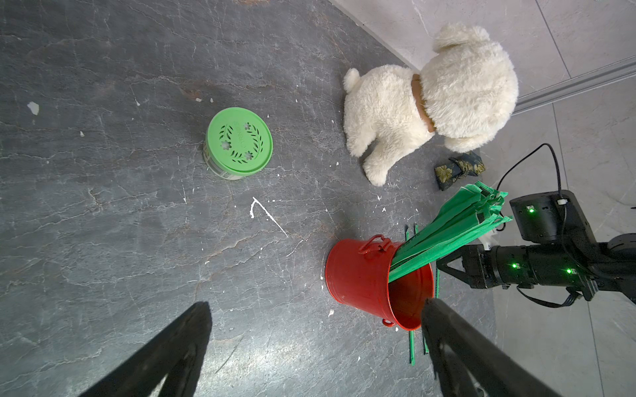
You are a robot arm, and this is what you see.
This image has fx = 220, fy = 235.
State whether the white plush dog seen at (458, 101) appears left or right of the gripper. -> right
State whether the green-lidded jar seen at (239, 146) appears left or right of the gripper. -> left
What advance is still needed to bring the fingertips level with the white plush dog seen at (458, 101) in centimeters? A rough figure will do. -> 24 cm
